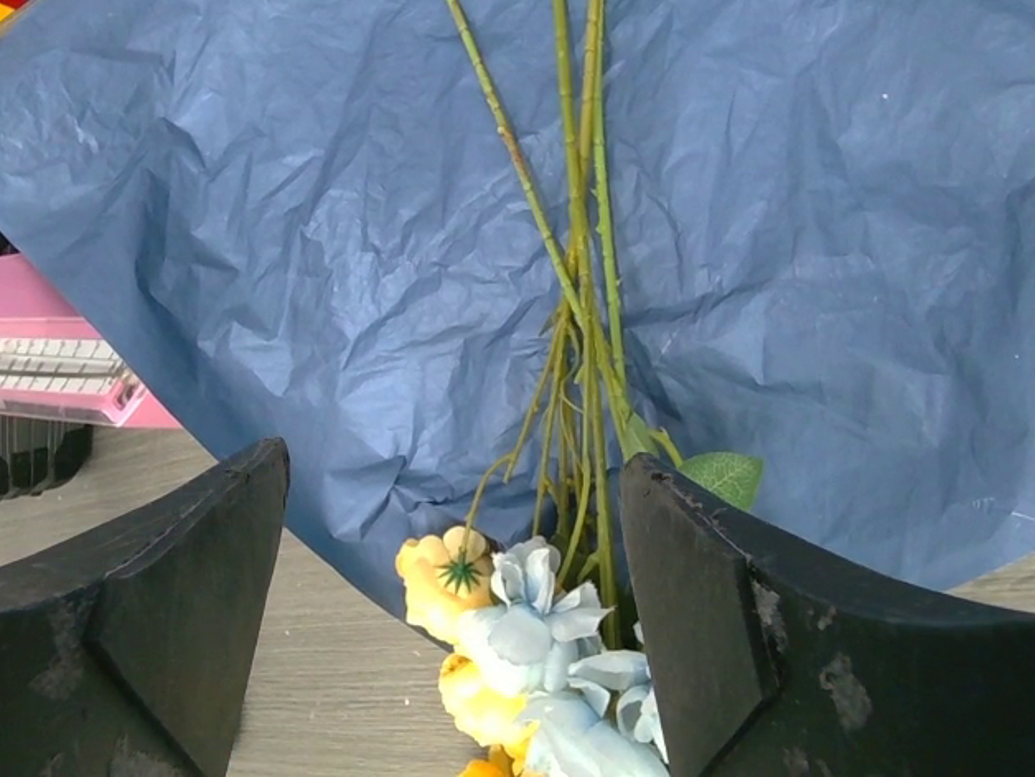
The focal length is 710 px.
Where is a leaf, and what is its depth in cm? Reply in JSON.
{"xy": [729, 472], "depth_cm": 28.5}
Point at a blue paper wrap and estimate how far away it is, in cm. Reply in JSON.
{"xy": [220, 142], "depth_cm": 40.8}
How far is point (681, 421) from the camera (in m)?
0.35
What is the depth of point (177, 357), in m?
0.38
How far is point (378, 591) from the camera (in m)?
0.39
